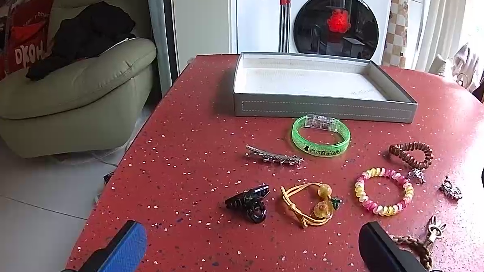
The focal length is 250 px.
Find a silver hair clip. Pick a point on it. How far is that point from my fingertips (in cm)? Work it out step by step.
Where the fingertips would meet: at (251, 215), depth ≈ 13.1 cm
Silver hair clip: at (268, 156), depth ≈ 27.6 cm
Forward = object depth − fingertip depth = 27.6 − 13.1 = 14.5 cm
Right of the fingertips ≈ 1.8 cm
Down from the fingertips ≈ -2.7 cm
Straight-line distance = √(forward² + right² + down²) = √(14.5² + 1.8² + (-2.7)²) = 14.9 cm
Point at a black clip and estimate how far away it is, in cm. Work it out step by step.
Pixel: (249, 201)
Edges: (245, 191), (258, 223)
Apparent span = √((258 − 245)² + (223 − 191)²) = 35 px
Real span ≈ 3.0 cm
Distance = focal length × real span / apparent span = 250 × 3.0 / 35 = 21.4 cm
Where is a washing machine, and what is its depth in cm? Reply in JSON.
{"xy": [338, 3], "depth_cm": 112.7}
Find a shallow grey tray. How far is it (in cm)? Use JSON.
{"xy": [274, 84], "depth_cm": 43.8}
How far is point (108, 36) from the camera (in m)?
0.994
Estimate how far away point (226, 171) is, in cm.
26.9
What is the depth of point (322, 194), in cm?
23.2
